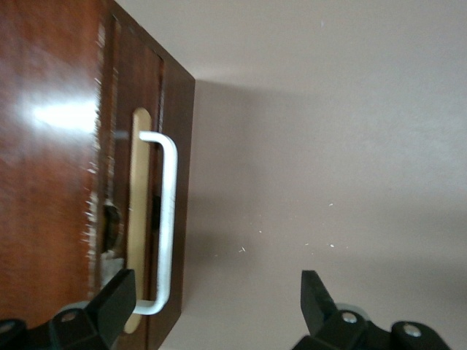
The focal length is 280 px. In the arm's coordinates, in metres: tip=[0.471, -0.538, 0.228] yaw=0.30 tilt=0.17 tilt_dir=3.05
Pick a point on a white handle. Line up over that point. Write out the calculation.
White handle: pixel (144, 306)
Where the gripper would land: (254, 218)
Gap right in the picture ≈ -0.085 m
Gap up in the picture ≈ -0.053 m
Picture right, in the arm's axes = (cos(yaw), sin(yaw)) = (cos(0.30), sin(0.30)) = (0.955, 0.296)
Picture up, in the arm's axes = (-sin(yaw), cos(yaw)) = (-0.296, 0.955)
Move = gap right * picture right + gap up * picture up = -0.085 * (0.955, 0.296) + (-0.053) * (-0.296, 0.955) = (-0.065, -0.076) m
Goal = tip + move = (0.471, -0.538) + (-0.065, -0.076) = (0.406, -0.614) m
Length of the move = sqrt((-0.065)^2 + (-0.076)^2) = 0.100 m
Lined up before the move (within 0.02 m)? 0.100 >= 0.02, so no
